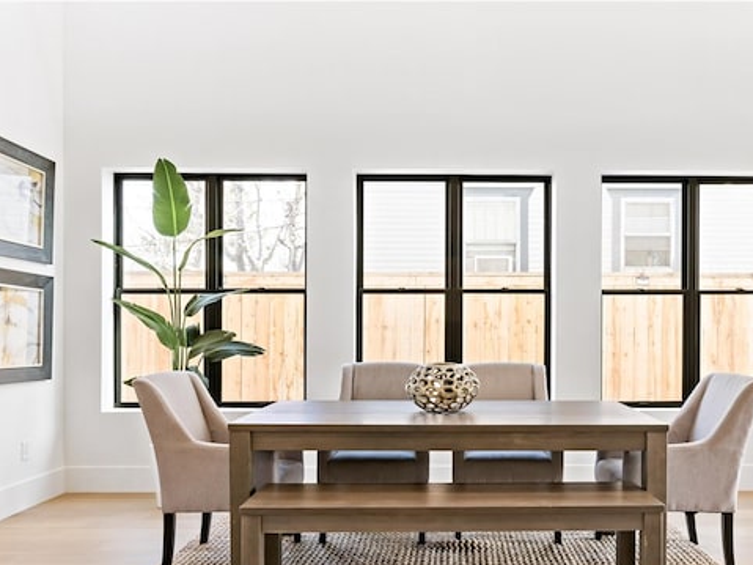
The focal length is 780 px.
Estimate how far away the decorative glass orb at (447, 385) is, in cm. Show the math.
Endpoints: (405, 387), (479, 387)
Real size ≈ 31.4 cm
Size in pixels = 479 − 405 = 74 px
Depth = focal length × real size / size in pixels = 780 × 31.4 / 74 = 331.0 cm
